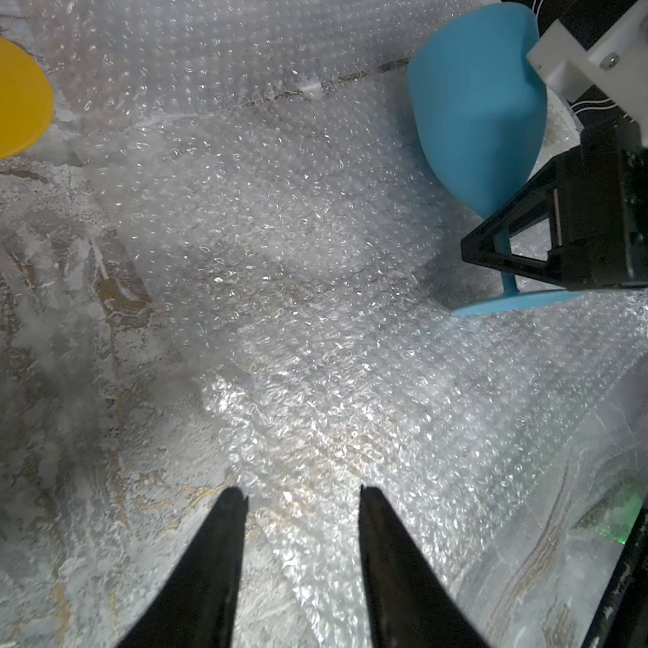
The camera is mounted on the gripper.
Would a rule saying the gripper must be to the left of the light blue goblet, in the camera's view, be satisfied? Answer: yes
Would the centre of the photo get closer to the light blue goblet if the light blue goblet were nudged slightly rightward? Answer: no
